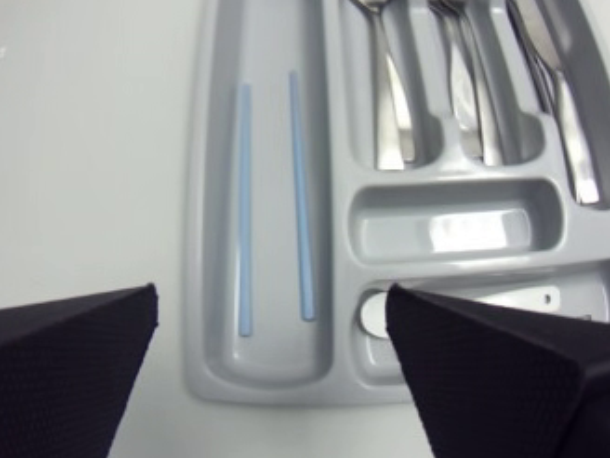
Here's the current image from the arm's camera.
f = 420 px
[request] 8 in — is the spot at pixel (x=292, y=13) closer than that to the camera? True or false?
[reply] false
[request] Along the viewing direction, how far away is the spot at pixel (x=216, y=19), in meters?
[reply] That's 0.260 m.
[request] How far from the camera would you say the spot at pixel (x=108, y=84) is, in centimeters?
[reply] It's about 32.3 cm away.
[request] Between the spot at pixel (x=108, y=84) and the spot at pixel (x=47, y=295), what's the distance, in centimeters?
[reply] Best guess: 18.6 cm.
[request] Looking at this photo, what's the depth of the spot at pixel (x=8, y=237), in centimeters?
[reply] Roughly 30.0 cm from the viewpoint.
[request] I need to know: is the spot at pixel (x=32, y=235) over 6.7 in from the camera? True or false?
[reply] true
